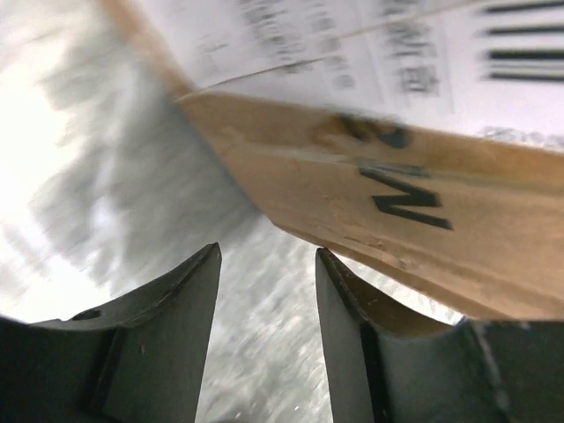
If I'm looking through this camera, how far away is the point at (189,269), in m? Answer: 0.112 m
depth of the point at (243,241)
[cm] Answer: 18.7 cm
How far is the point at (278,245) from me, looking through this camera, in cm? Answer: 19.7 cm
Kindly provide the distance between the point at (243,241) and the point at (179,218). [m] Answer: 0.037 m
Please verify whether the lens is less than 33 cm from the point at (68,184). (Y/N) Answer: Y
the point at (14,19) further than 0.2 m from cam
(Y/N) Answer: N
